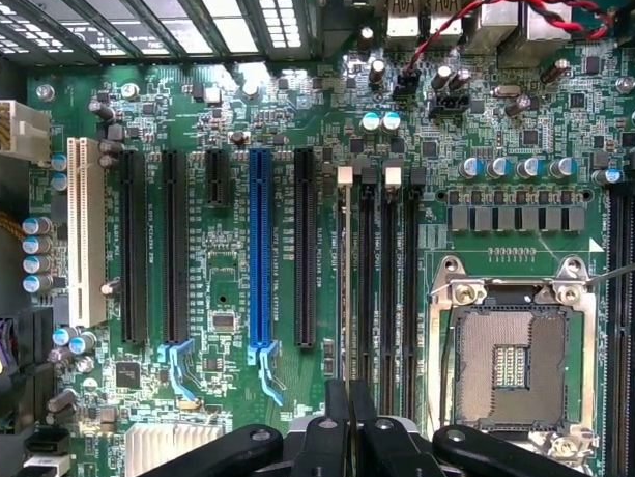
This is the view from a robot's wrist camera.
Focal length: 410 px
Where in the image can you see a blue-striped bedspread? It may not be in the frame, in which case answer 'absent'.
absent
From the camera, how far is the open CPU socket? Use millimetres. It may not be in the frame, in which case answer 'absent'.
188 millimeters
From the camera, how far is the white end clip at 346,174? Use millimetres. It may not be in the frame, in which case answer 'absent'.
173 millimeters
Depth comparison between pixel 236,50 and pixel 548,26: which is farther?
pixel 236,50
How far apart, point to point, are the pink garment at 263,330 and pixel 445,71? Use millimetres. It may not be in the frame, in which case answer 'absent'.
absent
